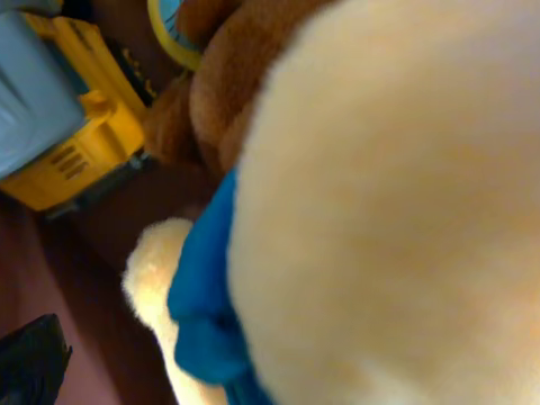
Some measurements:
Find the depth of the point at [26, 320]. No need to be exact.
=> 10 cm
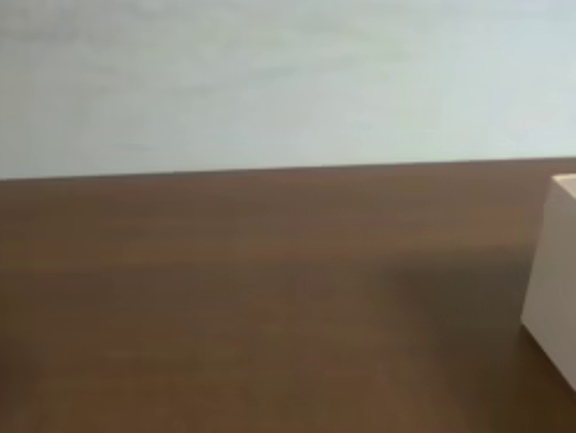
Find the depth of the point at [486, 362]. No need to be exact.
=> 40 cm
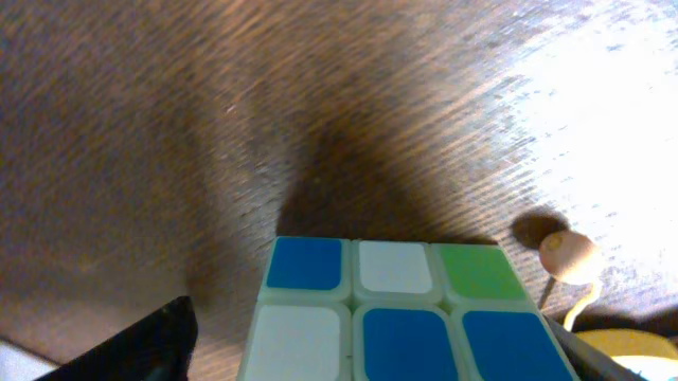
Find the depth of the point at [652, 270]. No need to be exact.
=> 9 cm
